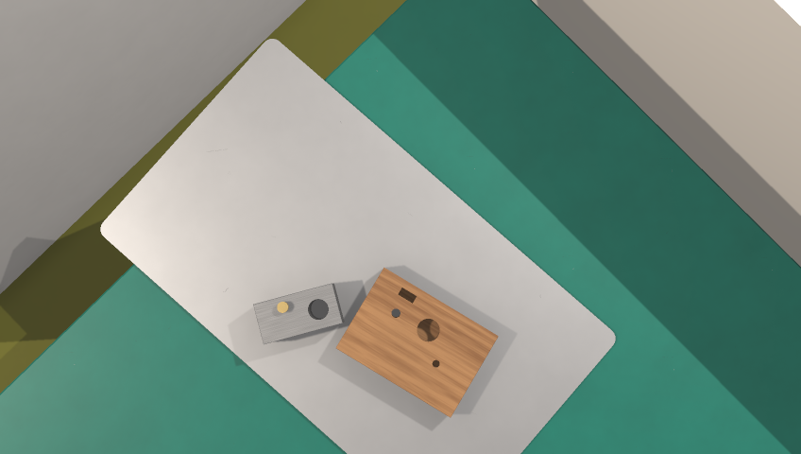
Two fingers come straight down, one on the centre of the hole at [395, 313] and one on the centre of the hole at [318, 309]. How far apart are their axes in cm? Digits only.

8

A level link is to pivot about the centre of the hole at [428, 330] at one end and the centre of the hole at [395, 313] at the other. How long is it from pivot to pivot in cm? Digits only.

4

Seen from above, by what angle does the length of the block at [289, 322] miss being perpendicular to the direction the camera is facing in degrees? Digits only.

15

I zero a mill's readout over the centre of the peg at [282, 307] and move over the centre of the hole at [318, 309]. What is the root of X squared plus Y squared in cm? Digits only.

4

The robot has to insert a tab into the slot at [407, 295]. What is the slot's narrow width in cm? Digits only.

1

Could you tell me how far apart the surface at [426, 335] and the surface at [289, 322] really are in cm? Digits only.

15

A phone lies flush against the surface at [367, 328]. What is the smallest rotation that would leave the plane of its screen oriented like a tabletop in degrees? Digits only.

0

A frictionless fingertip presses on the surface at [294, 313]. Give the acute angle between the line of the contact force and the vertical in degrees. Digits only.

1

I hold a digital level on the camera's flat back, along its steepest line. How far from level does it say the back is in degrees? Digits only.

4

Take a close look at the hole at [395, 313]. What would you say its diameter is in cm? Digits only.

1

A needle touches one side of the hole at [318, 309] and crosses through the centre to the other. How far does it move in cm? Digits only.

2

